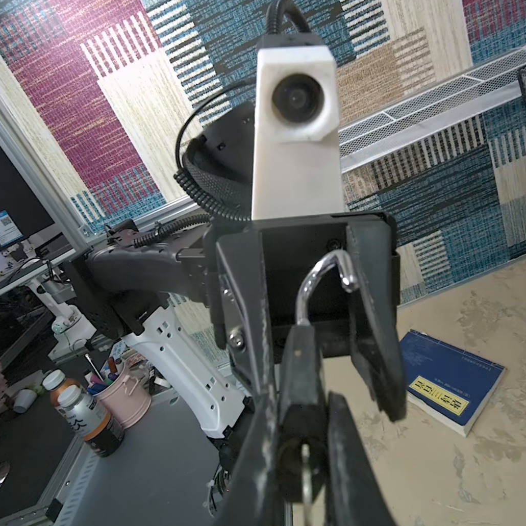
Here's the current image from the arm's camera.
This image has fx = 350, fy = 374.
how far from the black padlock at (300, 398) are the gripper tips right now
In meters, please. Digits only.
0.019

